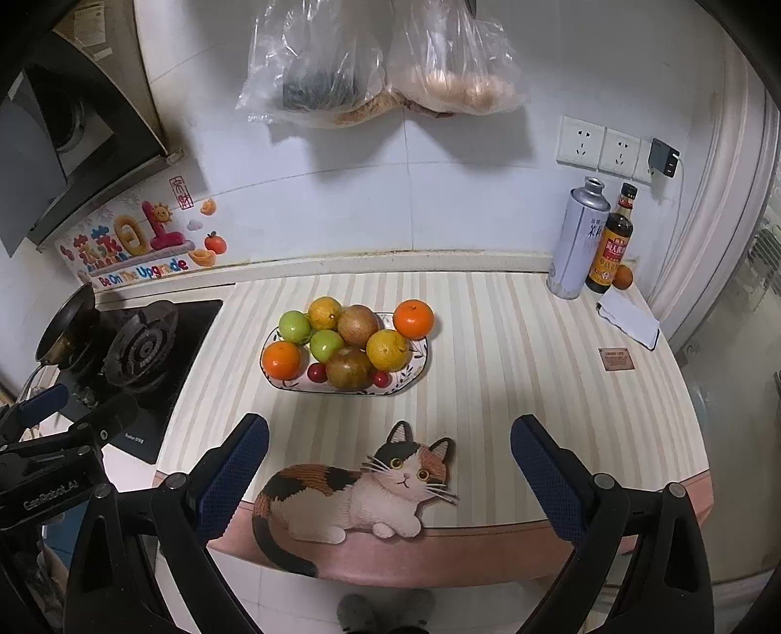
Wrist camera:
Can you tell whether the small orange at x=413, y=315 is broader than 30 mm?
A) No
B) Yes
B) Yes
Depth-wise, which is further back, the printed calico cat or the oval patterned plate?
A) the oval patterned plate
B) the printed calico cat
A) the oval patterned plate
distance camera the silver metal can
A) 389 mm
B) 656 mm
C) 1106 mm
A) 389 mm
